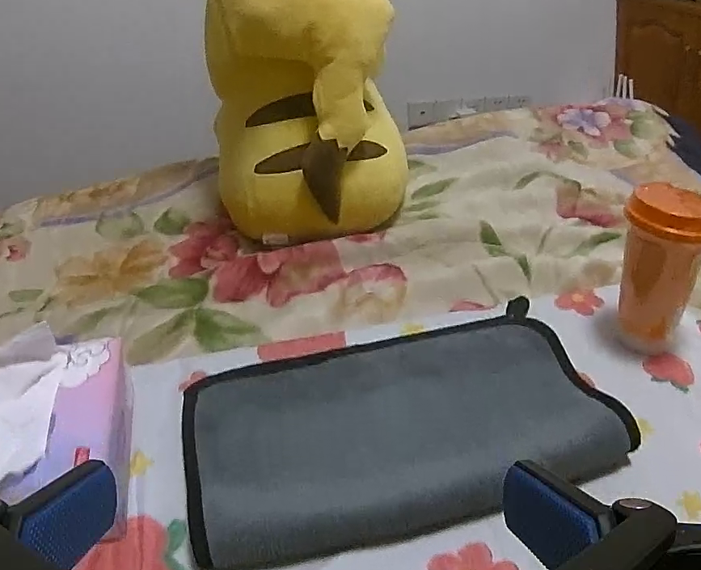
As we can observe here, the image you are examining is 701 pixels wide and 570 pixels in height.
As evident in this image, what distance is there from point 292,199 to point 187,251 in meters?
0.152

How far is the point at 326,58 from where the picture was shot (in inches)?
23.71

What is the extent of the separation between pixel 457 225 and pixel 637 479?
16.56 inches

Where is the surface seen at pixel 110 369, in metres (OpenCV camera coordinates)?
(-0.171, 0.059, 0.404)

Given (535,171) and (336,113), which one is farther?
(535,171)

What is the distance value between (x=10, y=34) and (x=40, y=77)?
0.505 feet

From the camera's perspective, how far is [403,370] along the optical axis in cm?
46.4

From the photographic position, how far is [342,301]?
0.607 metres

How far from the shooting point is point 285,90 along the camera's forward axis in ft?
2.143

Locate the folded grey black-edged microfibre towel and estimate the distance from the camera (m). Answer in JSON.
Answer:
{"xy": [390, 431], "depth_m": 0.405}

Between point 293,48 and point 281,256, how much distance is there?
0.759 feet

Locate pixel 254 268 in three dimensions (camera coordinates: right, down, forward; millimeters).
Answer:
(-105, -18, 657)

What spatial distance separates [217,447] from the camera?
0.396 metres

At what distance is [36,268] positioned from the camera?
70.2cm

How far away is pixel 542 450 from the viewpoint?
1.196ft

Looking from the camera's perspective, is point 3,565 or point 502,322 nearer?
point 3,565

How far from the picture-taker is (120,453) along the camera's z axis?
373 millimetres

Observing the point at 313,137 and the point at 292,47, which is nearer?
the point at 292,47
